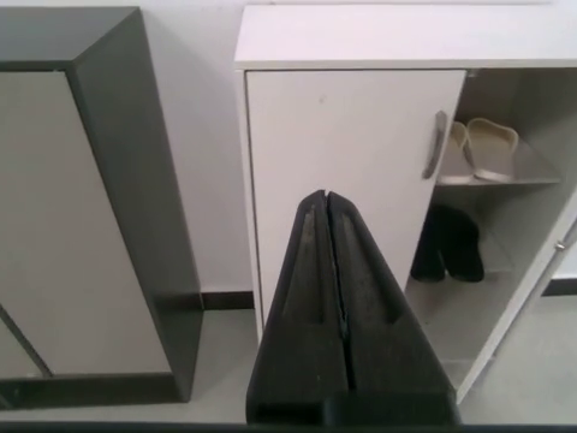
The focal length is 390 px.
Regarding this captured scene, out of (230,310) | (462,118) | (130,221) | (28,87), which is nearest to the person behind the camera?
(28,87)

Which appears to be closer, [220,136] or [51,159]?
[51,159]

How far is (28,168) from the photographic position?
0.51 meters

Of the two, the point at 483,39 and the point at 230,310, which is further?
the point at 230,310

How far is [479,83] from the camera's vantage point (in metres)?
0.74

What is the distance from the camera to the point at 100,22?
0.56 m

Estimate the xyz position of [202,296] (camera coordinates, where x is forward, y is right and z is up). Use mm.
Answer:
(1075, -234, -218)

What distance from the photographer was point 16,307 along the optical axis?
26.55 inches

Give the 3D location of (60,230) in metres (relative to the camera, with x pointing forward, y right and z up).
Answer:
(0.574, -0.331, -0.020)

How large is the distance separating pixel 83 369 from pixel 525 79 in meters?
1.03

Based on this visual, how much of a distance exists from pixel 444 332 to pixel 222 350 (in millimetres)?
547

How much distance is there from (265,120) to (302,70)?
0.07m

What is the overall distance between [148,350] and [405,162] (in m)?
0.60

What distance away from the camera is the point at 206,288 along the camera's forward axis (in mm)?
1067

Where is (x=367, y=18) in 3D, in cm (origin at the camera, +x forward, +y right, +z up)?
(57.8, 11.6, 29.0)

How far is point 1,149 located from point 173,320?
45.6cm

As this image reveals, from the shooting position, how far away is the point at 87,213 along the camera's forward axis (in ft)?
1.83

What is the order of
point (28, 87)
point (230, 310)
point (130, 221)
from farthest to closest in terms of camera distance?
1. point (230, 310)
2. point (130, 221)
3. point (28, 87)

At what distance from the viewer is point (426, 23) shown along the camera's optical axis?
1.811 ft

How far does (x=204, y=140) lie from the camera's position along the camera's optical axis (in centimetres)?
79.3

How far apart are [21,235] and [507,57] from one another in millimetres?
687

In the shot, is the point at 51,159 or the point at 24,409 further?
the point at 24,409

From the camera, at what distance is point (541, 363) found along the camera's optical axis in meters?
1.01
